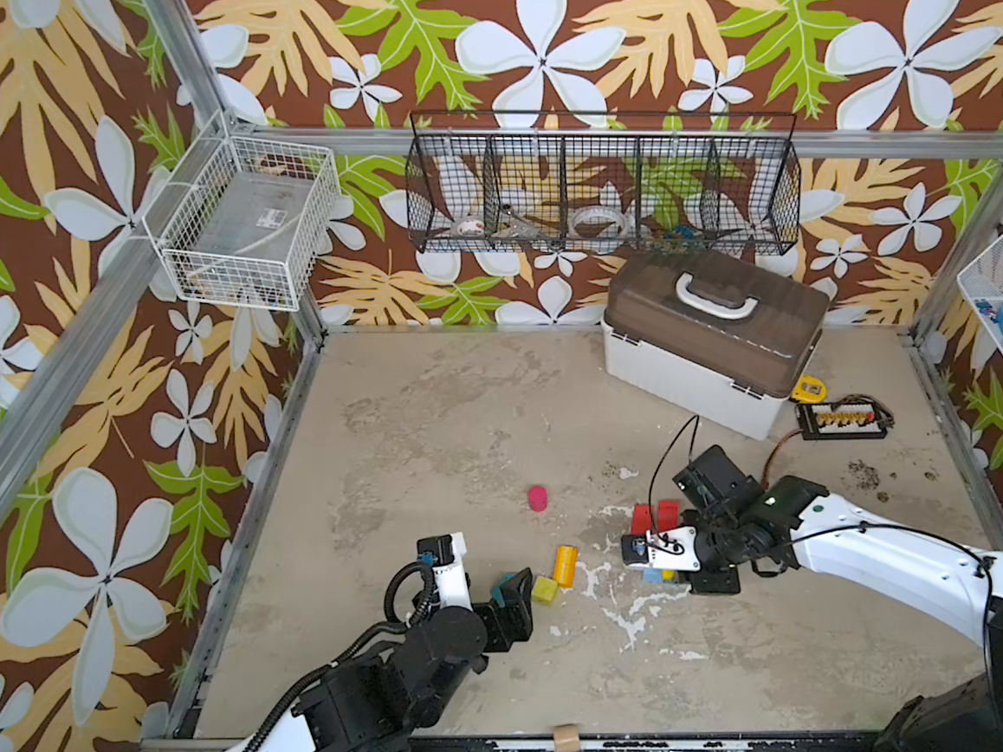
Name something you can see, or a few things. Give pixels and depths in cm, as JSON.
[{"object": "yellow tape measure", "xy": [808, 390], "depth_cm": 111.2}, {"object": "orange supermarket block", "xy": [567, 558], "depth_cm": 92.6}, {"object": "white toolbox brown lid", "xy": [714, 332], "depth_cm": 95.9}, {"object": "black wire basket", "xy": [492, 183], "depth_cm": 99.0}]
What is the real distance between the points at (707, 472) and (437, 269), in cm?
70.2
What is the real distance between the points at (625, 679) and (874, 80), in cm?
89.3
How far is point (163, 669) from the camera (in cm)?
82.9
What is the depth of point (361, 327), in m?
1.262
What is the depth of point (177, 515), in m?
0.849
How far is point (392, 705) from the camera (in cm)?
59.8
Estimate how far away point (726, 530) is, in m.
0.696
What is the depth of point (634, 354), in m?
1.028
